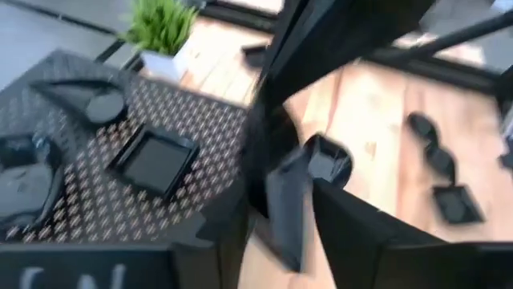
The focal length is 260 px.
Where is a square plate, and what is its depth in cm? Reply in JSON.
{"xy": [150, 164], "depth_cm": 24.1}
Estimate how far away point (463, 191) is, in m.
0.409
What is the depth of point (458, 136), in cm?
49.3
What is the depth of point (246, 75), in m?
0.537
